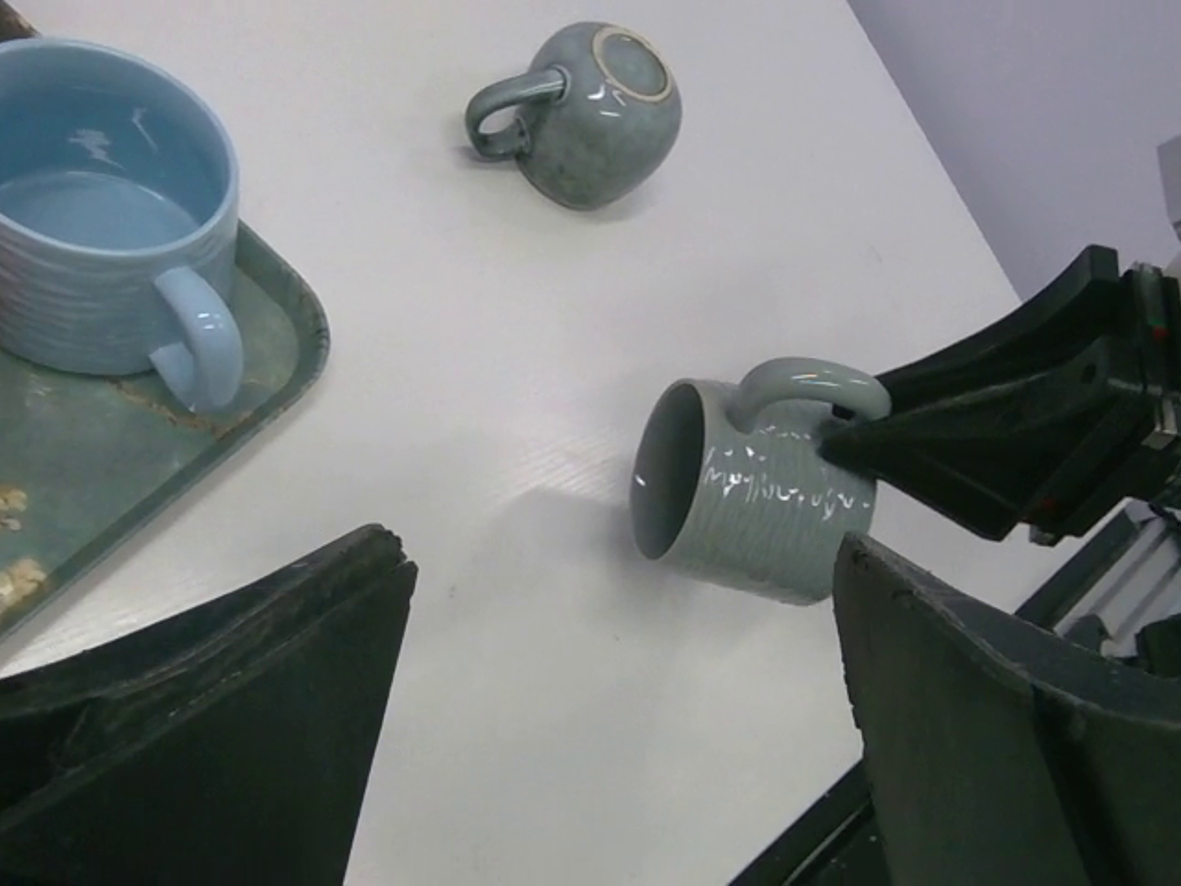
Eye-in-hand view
Operator: Which direction would be a mistaken instruction for sliding from the handle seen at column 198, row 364 over to the grey mug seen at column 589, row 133 in this image, right or left?
Robot: left
Operator: Suppose wrapping paper unrolled sideways across the frame reached the handle first and the grey mug second. Which edge, left or right, did it start at?
Robot: left
Operator: Sorting by position in the frame with the highest in the image listed first, which of the handle or the grey mug comes first?
Robot: the grey mug
Operator: If a ripple spread out evenly in all directions from the camera, which object would it pass first, the handle or the grey mug?
Robot: the handle
